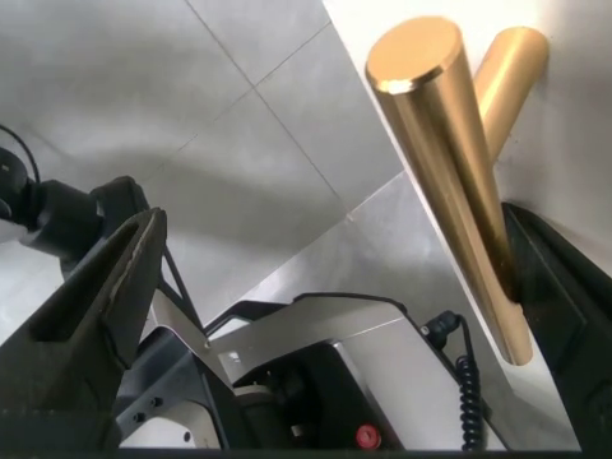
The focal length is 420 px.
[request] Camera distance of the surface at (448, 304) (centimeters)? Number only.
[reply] 78.6
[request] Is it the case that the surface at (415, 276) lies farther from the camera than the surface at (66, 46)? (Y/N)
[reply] Y.
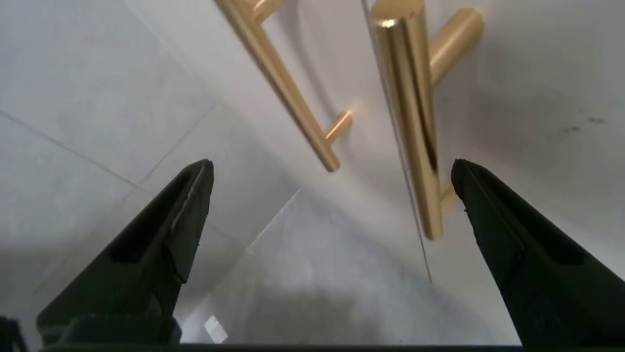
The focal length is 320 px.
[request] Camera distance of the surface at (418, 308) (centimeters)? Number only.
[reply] 67.5
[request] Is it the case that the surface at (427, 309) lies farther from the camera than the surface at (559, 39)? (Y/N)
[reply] Y.
